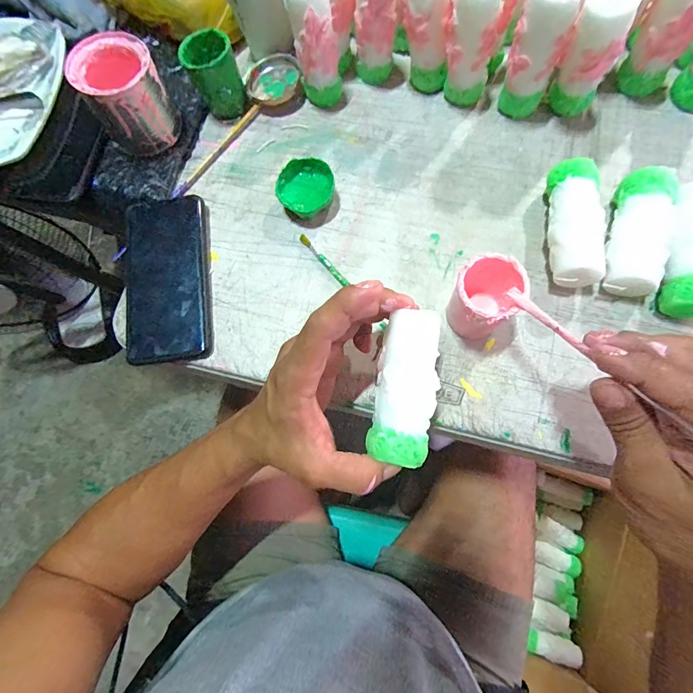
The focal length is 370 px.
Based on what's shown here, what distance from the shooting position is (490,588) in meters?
0.445

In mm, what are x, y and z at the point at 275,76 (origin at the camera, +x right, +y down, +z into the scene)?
(-77, -293, 406)

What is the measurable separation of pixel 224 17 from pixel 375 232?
294 mm

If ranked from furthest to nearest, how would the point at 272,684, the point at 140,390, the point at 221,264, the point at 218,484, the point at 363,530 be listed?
1. the point at 140,390
2. the point at 363,530
3. the point at 221,264
4. the point at 218,484
5. the point at 272,684

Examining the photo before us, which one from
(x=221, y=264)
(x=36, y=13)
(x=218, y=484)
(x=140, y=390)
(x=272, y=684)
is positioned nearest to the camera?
(x=272, y=684)

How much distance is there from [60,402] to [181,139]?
108.5cm

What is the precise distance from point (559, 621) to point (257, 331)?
34.36 inches

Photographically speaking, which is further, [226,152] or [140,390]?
[140,390]

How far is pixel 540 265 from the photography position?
338 mm

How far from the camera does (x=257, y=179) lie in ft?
1.268

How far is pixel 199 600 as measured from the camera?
476mm

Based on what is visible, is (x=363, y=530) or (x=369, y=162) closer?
(x=369, y=162)

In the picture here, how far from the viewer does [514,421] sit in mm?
309

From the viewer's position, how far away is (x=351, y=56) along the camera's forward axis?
40.2cm

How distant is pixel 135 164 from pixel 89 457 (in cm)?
106.2

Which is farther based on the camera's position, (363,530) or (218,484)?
(363,530)

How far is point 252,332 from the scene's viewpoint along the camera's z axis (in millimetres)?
345

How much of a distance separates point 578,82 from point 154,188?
1.360 ft

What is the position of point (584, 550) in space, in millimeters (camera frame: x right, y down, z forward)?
(533, 456, 835)

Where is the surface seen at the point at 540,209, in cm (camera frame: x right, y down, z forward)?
(18.3, -12.9, 35.4)

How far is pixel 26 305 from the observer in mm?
997

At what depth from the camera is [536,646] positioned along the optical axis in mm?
724

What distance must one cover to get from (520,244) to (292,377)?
9.87 inches
